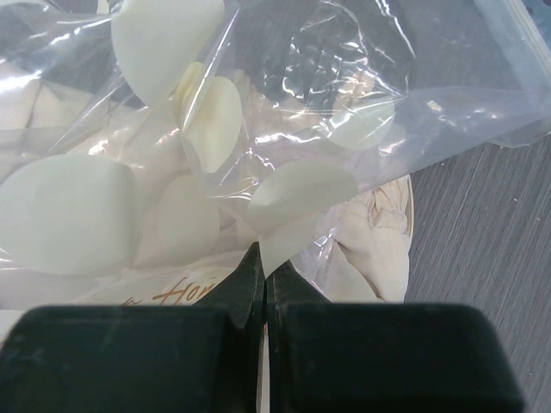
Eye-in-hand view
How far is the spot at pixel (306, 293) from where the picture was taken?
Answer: approximately 3.5 in
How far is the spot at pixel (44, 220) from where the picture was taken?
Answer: approximately 6.1 in
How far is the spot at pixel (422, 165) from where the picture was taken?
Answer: approximately 9.1 in
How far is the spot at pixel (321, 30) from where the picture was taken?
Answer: approximately 8.4 in
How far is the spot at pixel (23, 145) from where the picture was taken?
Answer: approximately 6.3 in
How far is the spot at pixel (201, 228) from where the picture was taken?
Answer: approximately 6.4 in
